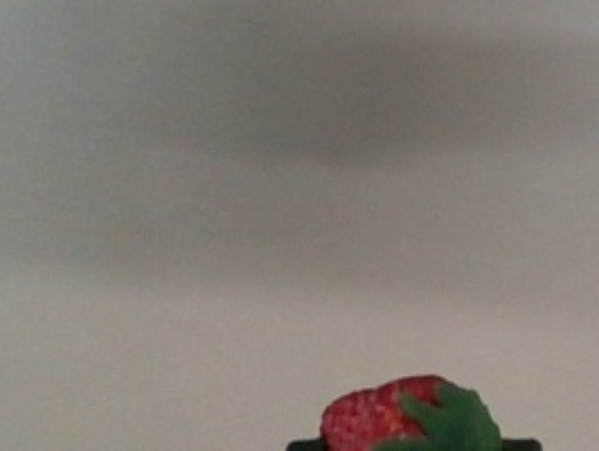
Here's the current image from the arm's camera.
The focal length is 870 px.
Q: ok so the point at <59, 434> and the point at <127, 93>, which one is further away from the camera in this shot
(a) the point at <59, 434>
(b) the point at <127, 93>
A: (a) the point at <59, 434>
Q: What's the camera depth reading for the point at <316, 285>?
(a) 0.360 m
(b) 1.173 m
(c) 0.650 m
A: (a) 0.360 m
Q: Which one is closer up, the point at <523, 30> or the point at <152, 118>?
(a) the point at <523, 30>
(b) the point at <152, 118>
A: (a) the point at <523, 30>
Q: What depth does the camera see the point at <12, 251> at?
(a) 0.588 m
(b) 0.398 m
(c) 0.270 m
A: (b) 0.398 m
Q: What's the distance from my viewpoint to the point at <386, 134>?
(a) 0.636 m
(b) 0.310 m
A: (b) 0.310 m
Q: The point at <12, 251> and the point at <316, 285>: distance?
(a) 0.083 m
(b) 0.133 m
A: (b) 0.133 m
Q: Can you measure the point at <152, 118> to the point at <127, 93>? Give it in m.
A: 0.012 m
